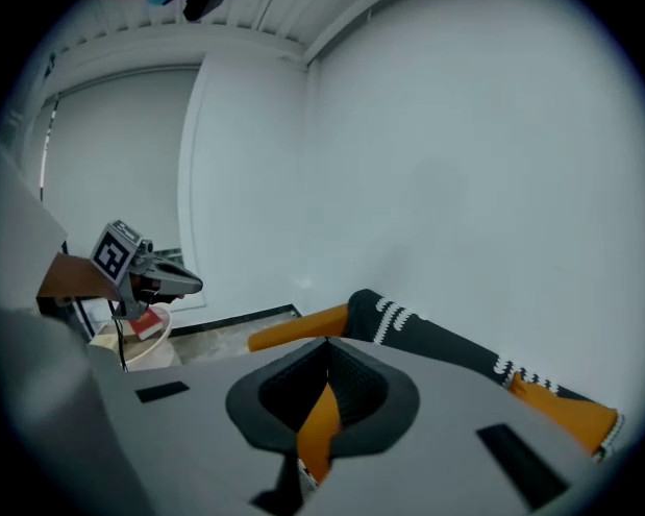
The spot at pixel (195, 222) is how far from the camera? Around 98.1 cm.
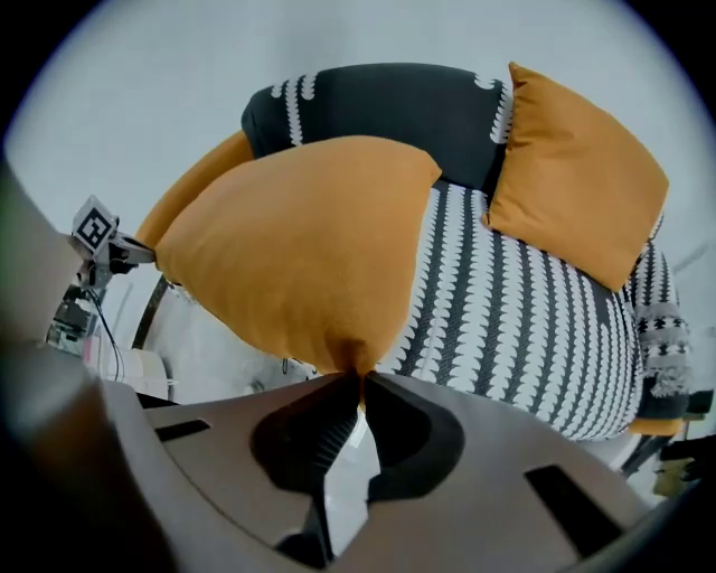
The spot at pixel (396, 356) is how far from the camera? Around 23.8 cm.
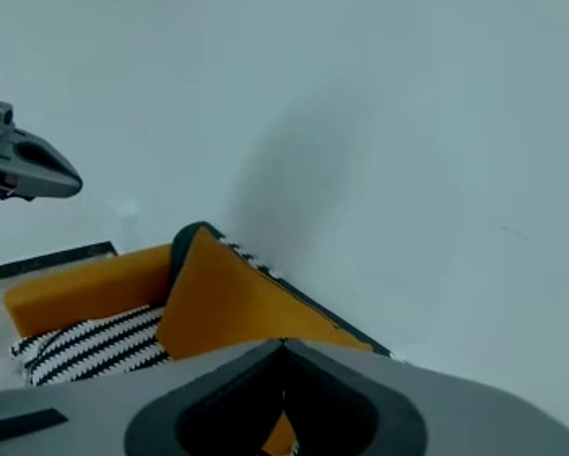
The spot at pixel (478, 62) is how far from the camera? Around 30.2 cm.
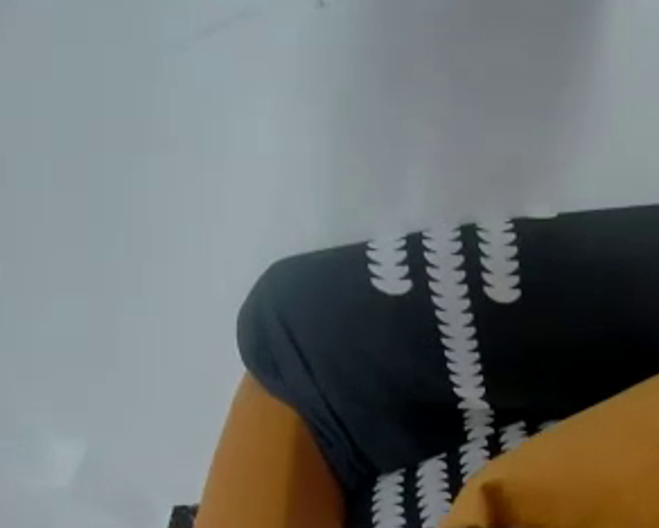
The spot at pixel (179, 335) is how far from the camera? Around 51.7 cm.
